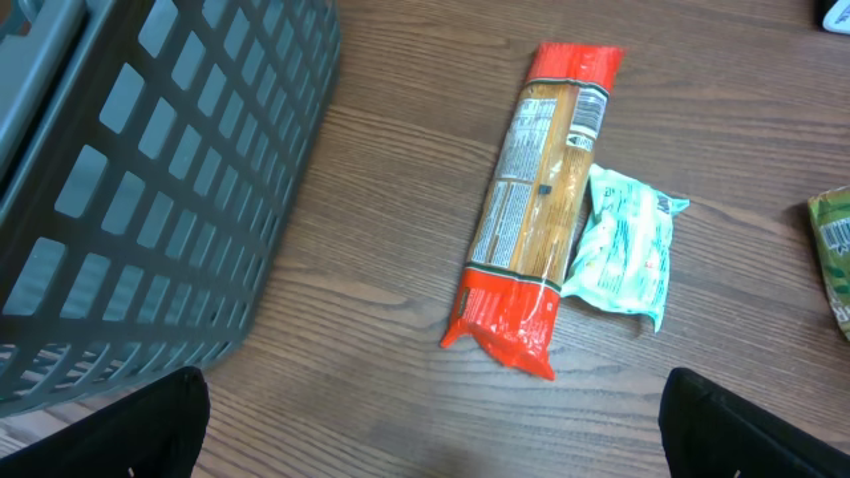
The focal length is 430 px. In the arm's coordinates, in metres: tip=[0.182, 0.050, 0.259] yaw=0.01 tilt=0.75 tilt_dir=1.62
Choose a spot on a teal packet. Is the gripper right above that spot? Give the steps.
Teal packet: pixel (618, 278)
Spot straight below the gripper: (438, 378)
Offset right in the picture ≈ 0.140 m
Offset up in the picture ≈ 0.076 m
Picture right, in the arm's axes = (cos(yaw), sin(yaw)) = (cos(0.01), sin(0.01)) = (1.000, 0.010)
Picture up, in the arm's axes = (-sin(yaw), cos(yaw)) = (-0.010, 1.000)
Move = offset right · picture right + offset up · picture up = 0.140 · (1.000, 0.010) + 0.076 · (-0.010, 1.000) = (0.139, 0.077) m
Target = tip + move = (0.182, 0.050) + (0.139, 0.077) = (0.321, 0.127) m
Length of the move = √(0.139² + 0.077²) = 0.159 m
Lined up (within 0.02 m)? 0.159 ≥ 0.02, so no
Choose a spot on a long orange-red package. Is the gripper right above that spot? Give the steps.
Long orange-red package: pixel (509, 292)
Spot straight below the gripper: (438, 378)
Offset right in the picture ≈ 0.055 m
Offset up in the picture ≈ 0.063 m
Picture right, in the arm's axes = (cos(yaw), sin(yaw)) = (cos(0.01), sin(0.01)) = (1.000, 0.010)
Picture up, in the arm's axes = (-sin(yaw), cos(yaw)) = (-0.010, 1.000)
Move = offset right · picture right + offset up · picture up = 0.055 · (1.000, 0.010) + 0.063 · (-0.010, 1.000) = (0.054, 0.064) m
Target = tip + move = (0.182, 0.050) + (0.054, 0.064) = (0.236, 0.114) m
Length of the move = √(0.054² + 0.064²) = 0.084 m
Lined up (within 0.02 m)? 0.084 ≥ 0.02, so no
